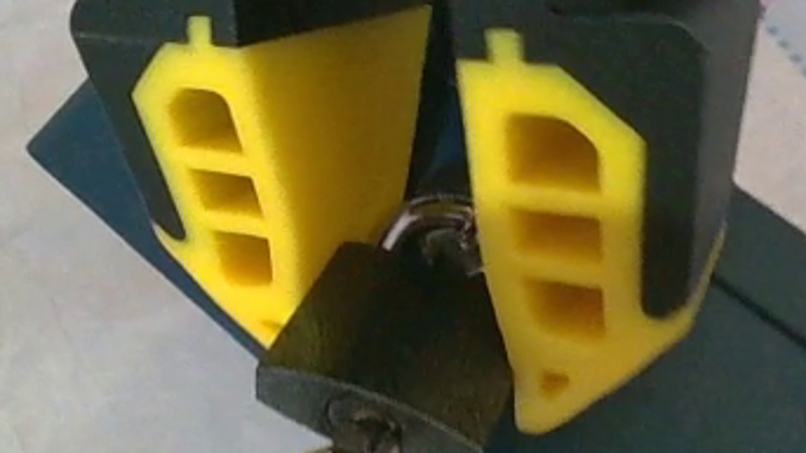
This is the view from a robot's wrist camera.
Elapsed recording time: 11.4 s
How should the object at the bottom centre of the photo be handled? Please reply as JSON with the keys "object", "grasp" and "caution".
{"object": "padlock", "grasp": "close the fingers evenly on opposite sides of the body", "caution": "grip firmly, as the hard body may slip"}
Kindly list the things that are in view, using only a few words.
Gripper fingers, padlock, dark blue-green flat object, pale surface
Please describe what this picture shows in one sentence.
The picture shows two yellow and black gripper fingers on either side of a dark padlock, with a dark blue-green flat object and a pale surface behind them.
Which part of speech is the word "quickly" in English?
The word "quickly" is an adverb.
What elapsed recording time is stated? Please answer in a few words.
11.4 s
The padlock at x=388, y=367 — how wide is it in reality? [centimetres] Round it. Digits only.
3
